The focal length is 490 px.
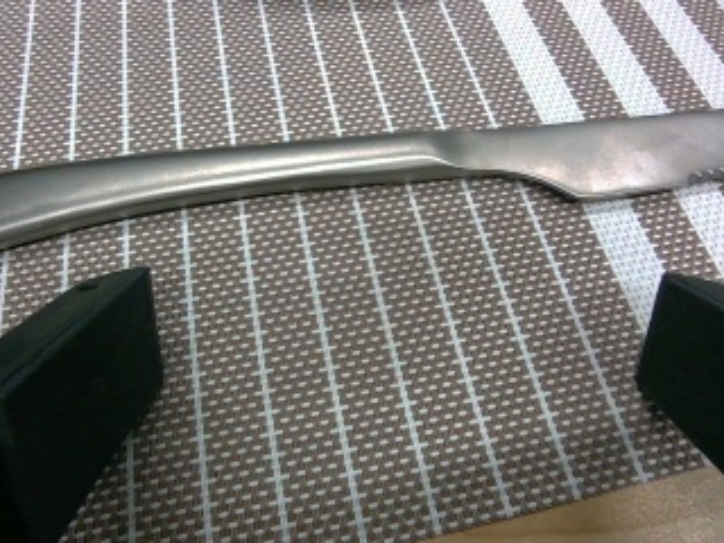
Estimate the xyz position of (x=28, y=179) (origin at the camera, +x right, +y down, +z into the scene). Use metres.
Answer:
(-0.073, -0.020, 0.105)

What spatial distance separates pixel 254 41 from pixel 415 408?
4.15 inches

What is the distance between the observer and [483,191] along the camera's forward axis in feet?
0.376

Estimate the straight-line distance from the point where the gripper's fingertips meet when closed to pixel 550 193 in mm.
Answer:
44

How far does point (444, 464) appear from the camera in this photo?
0.089 m

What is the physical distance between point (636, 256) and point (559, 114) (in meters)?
0.042

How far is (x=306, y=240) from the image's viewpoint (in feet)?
0.355

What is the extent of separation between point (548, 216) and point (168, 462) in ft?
0.308

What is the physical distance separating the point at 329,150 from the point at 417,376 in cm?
5.4

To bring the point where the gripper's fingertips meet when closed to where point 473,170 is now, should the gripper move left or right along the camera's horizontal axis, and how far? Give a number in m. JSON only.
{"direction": "right", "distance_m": 0.018}

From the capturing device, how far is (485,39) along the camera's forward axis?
0.447 ft

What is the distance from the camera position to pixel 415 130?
4.81 inches

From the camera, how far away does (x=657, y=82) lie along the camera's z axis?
13.1cm

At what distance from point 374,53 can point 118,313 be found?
9.8cm

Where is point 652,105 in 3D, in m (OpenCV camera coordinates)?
(0.075, -0.043, 0.127)

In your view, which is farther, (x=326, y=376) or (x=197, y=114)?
(x=197, y=114)

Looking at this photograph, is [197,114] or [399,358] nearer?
[399,358]

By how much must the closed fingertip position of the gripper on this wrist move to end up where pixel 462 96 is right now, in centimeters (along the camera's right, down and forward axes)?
(1.8, -5.3, 1.3)

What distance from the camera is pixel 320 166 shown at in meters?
0.111

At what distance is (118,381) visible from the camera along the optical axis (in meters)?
0.072

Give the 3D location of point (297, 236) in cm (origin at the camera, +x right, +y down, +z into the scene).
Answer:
(-1.4, -0.8, 10.9)

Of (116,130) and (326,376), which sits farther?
(116,130)

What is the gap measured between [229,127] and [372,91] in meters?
0.037

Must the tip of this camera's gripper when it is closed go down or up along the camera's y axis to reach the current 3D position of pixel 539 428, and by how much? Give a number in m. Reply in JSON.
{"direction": "down", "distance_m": 0.022}

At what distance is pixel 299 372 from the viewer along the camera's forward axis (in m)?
0.096
